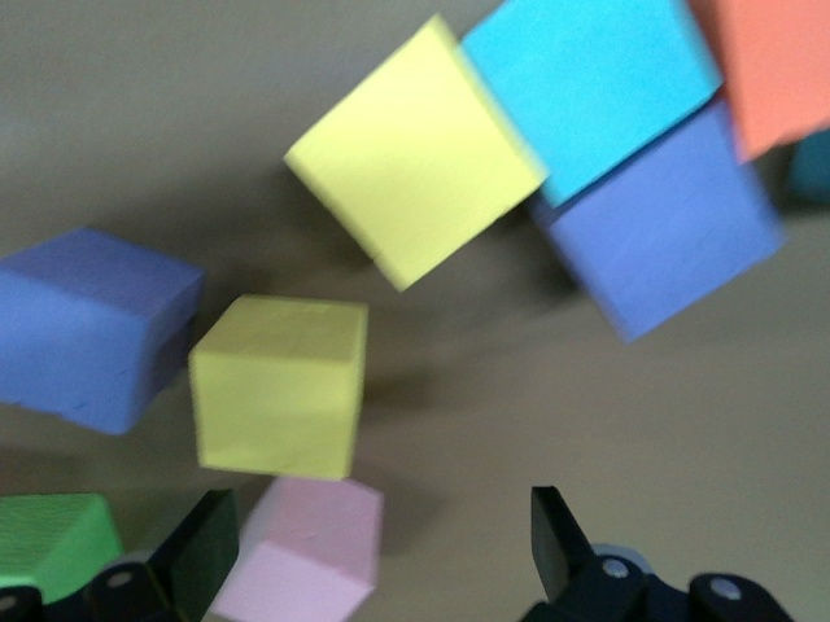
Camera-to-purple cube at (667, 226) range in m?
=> 0.175
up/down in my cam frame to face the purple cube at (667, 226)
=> up
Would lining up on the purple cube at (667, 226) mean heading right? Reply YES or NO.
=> YES
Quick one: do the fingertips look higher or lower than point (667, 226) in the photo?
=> lower
